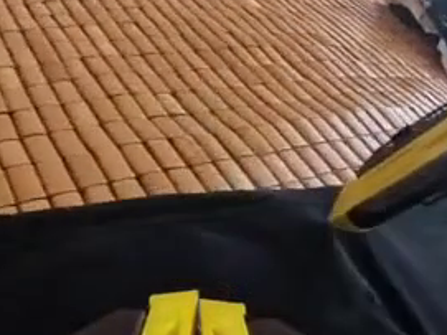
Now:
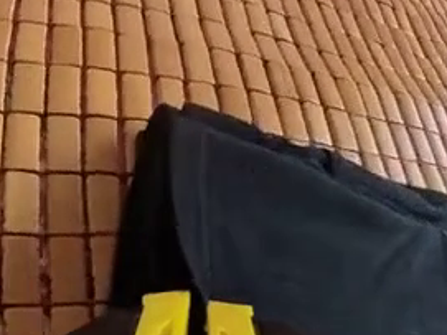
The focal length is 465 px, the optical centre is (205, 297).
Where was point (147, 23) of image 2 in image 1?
[57, 145]
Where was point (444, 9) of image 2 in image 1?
[303, 28]
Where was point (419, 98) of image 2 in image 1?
[312, 116]
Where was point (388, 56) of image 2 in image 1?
[272, 92]
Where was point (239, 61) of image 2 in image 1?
[148, 148]
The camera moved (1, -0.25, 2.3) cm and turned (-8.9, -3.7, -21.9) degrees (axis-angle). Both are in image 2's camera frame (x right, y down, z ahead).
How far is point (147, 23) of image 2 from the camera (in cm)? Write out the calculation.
In image 1: (57, 145)
Lens distortion: too large to triangulate
Depth by eye ≈ 33.2 cm
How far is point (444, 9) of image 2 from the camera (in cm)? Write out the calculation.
In image 1: (303, 28)
Lens distortion: too large to triangulate
Depth by eye ≈ 55.5 cm
